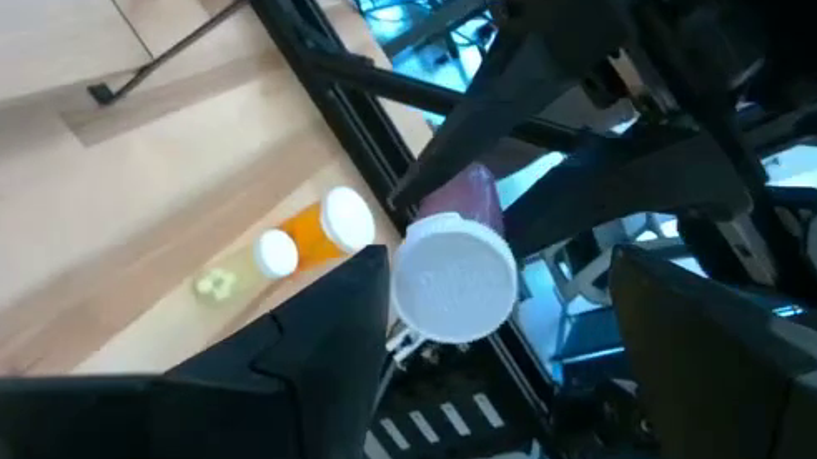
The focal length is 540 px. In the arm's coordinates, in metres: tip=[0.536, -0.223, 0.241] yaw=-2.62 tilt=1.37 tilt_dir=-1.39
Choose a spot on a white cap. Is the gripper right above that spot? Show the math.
White cap: at (455, 280)
Going straight down, the gripper lands at: (500, 270)
Offset right in the image: about -0.005 m
Offset up in the image: about -0.002 m
Image right, in the arm's axes = (cos(yaw), sin(yaw)) = (cos(-2.62), sin(-2.62)) = (-0.867, -0.498)
Image up, in the arm's axes = (-sin(yaw), cos(yaw)) = (0.498, -0.867)
Move = offset right * image right + offset up * image up = -0.005 * (-0.867, -0.498) + (-0.002) * (0.498, -0.867) = (0.003, 0.004) m
Target = tip + move = (0.536, -0.223) + (0.003, 0.004) = (0.539, -0.219) m
Distance to move = sqrt(0.003^2 + 0.004^2) = 0.005 m
Lined up (within 0.02 m)? 0.005 < 0.02, so yes
